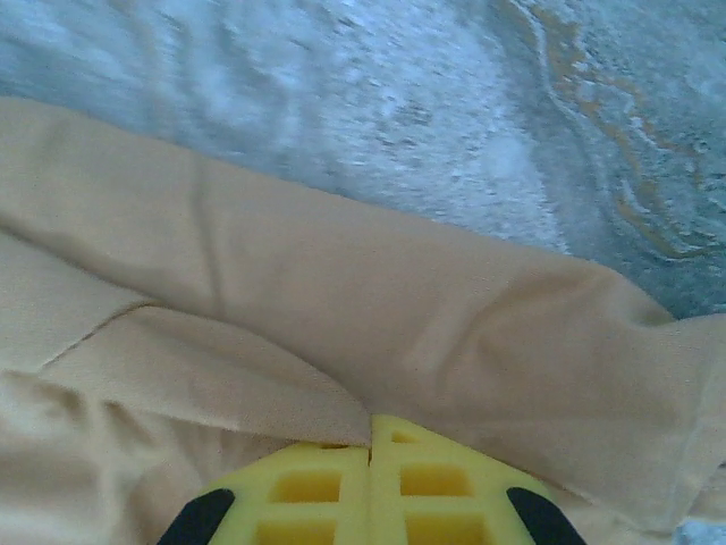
camera to point (163,296) distance pls
Report lengths in centimeters. Roughly is fine.
Answer: about 11 cm
From this vantage point, how far off is the t-shirt located at (454,318), in centimeters? Roughly is fine.
Answer: about 11 cm
I want to know how far point (692,26) is from the camera. Report lengths in centimeters. Roughly is fine.
Answer: about 12 cm
Taking 7 cm as the threshold, is point (520,76) beyond it from the camera? Reply YES or NO.
Answer: YES
Find the depth of point (547,283). Report lengths in centimeters. Roughly is fine.
Answer: about 11 cm
Camera-to-point (454,177) range, in centimeters? Roughly is fine.
Answer: about 12 cm
Work out how far point (583,66) is from the camera's viewpoint. Report lengths in centimeters. Roughly is fine.
Answer: about 12 cm
